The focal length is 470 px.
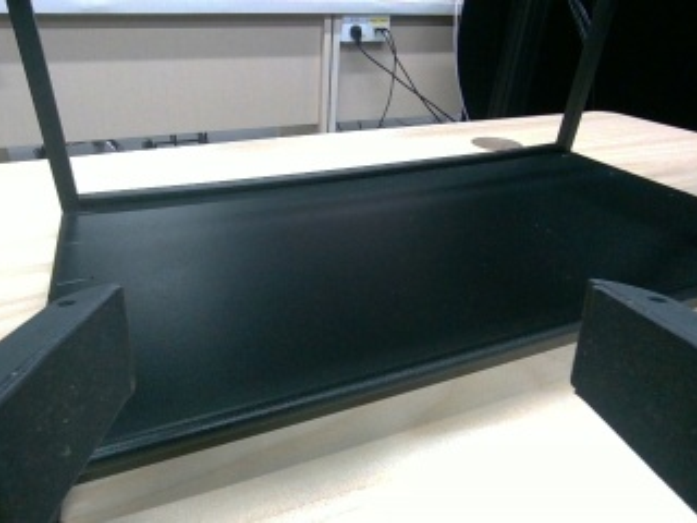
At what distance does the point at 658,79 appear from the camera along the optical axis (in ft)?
3.692

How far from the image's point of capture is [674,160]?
0.362 meters

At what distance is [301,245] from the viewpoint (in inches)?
7.94

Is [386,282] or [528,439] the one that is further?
[386,282]

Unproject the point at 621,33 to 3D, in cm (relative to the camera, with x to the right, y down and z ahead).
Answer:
(65.7, -55.0, 118.8)

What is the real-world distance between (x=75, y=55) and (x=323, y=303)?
1331 mm

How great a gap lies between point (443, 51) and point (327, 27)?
1.375 feet

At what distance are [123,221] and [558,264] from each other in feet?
0.631

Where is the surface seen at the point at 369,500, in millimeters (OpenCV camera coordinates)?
(5, 57, 113)

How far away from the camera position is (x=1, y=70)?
43.56 inches

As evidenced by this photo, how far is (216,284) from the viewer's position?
0.173m

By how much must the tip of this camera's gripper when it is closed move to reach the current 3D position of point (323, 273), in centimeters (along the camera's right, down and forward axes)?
(-1.2, -0.2, 7.1)

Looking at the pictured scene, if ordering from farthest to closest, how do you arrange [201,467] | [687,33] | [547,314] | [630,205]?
[687,33] > [630,205] > [547,314] > [201,467]

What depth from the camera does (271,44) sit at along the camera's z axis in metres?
1.336

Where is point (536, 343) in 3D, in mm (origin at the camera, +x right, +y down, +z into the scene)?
(61, 27, 158)

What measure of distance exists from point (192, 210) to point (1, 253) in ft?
0.292

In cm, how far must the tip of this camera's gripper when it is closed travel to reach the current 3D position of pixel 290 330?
4.8

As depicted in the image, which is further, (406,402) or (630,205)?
(630,205)

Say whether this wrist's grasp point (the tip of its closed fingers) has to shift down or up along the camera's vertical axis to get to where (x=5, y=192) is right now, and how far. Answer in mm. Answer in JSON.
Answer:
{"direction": "up", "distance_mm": 47}

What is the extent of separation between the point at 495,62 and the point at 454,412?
1.448 m

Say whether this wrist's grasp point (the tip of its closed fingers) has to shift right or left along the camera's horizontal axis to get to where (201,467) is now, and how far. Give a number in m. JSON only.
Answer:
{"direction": "left", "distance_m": 0.038}

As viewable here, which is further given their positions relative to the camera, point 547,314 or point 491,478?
point 547,314

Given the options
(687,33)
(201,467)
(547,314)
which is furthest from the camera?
(687,33)

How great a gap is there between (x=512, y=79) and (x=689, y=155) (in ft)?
3.443

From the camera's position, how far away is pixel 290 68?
54.80 inches

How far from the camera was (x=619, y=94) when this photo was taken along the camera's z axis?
3.992 ft

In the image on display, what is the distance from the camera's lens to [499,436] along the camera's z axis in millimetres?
134
